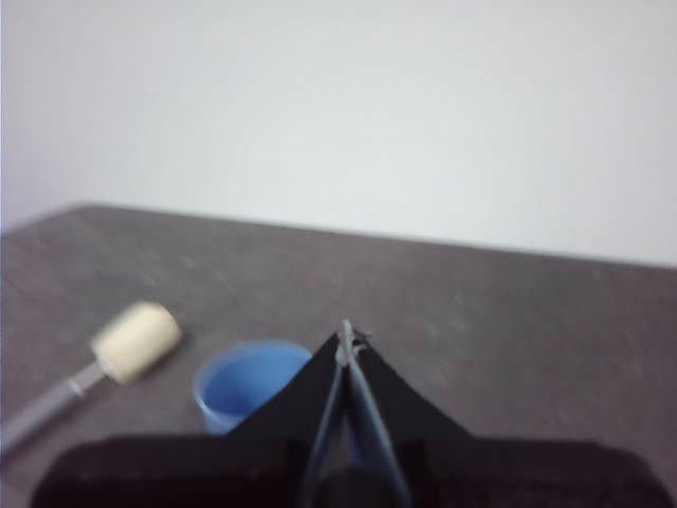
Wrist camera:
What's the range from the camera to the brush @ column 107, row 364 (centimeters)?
Approximately 49.0 cm
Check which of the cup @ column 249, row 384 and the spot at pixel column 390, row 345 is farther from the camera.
The spot at pixel column 390, row 345
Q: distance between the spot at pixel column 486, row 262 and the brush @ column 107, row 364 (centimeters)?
Approximately 51.2 cm
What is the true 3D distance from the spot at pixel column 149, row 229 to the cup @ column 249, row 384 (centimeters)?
Approximately 57.8 cm
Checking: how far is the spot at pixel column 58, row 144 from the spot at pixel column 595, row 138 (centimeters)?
Approximately 96.2 cm
